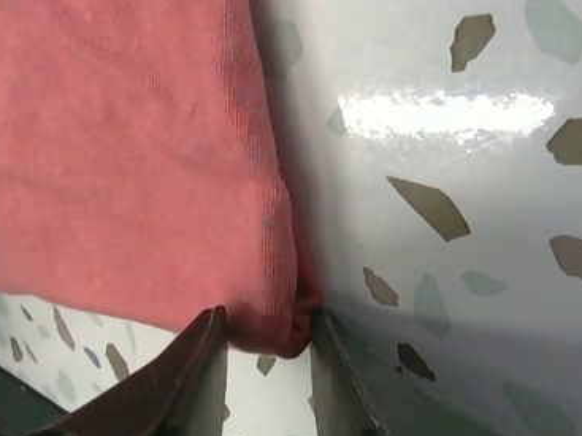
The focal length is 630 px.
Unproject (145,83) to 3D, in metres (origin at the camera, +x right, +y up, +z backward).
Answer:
(-0.034, 0.032, -0.148)

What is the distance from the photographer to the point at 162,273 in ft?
0.568

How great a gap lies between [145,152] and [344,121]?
0.059 m

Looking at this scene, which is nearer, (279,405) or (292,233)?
(292,233)

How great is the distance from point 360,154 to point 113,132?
7.3 cm

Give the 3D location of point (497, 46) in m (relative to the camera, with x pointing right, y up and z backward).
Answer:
(0.032, 0.027, -0.100)

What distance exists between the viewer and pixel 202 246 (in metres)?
0.157

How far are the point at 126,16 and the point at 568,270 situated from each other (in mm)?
107

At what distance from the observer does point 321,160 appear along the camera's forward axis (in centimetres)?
13.3

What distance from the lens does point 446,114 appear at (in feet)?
0.360

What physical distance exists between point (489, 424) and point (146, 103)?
0.346ft

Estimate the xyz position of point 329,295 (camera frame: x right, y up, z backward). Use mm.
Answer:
(9, -18, -146)

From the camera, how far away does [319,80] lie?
125 mm

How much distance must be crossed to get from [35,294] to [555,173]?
192 millimetres

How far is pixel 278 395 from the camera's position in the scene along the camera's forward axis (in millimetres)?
174

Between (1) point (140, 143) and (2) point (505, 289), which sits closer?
(2) point (505, 289)

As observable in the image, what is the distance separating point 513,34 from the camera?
0.320 ft

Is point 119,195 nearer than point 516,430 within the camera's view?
No

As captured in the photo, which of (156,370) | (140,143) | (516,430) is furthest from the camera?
(140,143)

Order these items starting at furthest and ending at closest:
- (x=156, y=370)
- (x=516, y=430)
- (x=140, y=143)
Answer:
(x=140, y=143) → (x=516, y=430) → (x=156, y=370)

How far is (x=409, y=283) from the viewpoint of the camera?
128 millimetres

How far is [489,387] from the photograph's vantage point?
0.406 ft

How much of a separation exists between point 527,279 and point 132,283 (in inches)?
4.56
